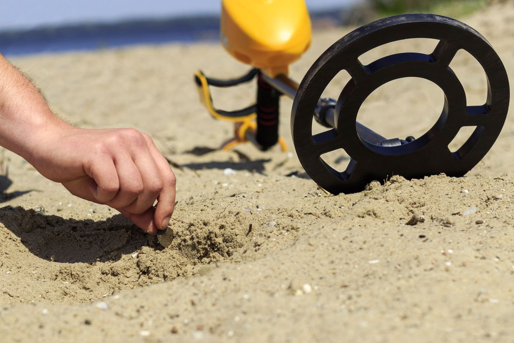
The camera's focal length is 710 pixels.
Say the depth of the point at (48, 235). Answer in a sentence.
The point at (48, 235) is at a depth of 73.3cm.
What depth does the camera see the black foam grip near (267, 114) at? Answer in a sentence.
Relative to the camera, the black foam grip near (267, 114) sits at a depth of 115.4cm.
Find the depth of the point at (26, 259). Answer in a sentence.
The point at (26, 259) is at a depth of 69.7cm.
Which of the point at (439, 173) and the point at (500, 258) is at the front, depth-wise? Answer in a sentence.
Between the point at (500, 258) and the point at (439, 173), the nearer to the camera turns out to be the point at (500, 258).
